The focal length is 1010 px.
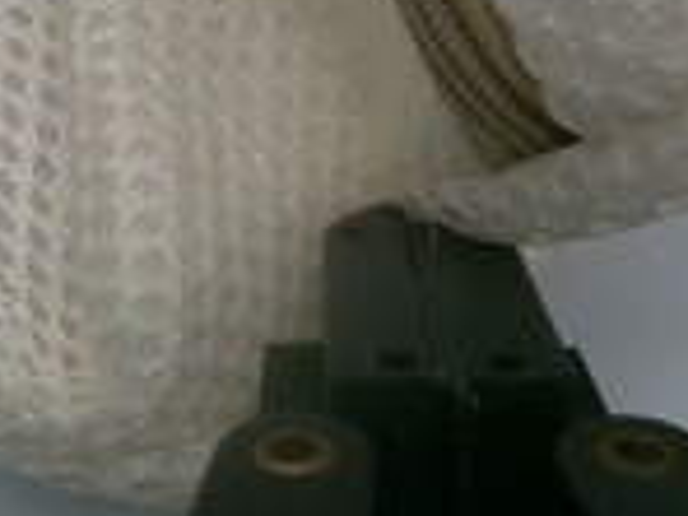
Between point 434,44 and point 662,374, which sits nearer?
point 434,44

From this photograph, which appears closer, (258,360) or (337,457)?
(337,457)

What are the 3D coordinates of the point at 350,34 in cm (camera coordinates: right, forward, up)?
(0.1, 10.8, 2.4)

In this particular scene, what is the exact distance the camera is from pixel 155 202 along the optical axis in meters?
0.096

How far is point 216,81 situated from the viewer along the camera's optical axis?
0.105 meters

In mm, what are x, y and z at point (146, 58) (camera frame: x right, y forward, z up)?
(-20, 102, 21)

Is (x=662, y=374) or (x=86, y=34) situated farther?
(x=662, y=374)

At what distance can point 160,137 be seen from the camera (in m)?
0.099

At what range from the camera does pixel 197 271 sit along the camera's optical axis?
9.7 cm

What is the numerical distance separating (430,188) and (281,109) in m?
0.018

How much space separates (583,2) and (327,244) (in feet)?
0.108

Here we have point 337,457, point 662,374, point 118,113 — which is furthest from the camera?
point 662,374

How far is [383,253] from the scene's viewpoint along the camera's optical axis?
3.85 inches

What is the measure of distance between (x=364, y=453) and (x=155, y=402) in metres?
0.029

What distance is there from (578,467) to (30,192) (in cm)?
5.6

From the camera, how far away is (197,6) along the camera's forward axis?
10.6cm

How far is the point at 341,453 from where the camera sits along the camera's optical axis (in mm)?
72

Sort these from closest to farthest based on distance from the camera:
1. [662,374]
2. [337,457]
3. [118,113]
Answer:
[337,457]
[118,113]
[662,374]

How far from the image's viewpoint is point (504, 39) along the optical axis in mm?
96

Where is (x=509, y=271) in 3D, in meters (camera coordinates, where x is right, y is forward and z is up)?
(0.015, 0.095, -0.001)

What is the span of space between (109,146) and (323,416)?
1.37 inches

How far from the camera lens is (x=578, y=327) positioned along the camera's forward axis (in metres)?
0.135
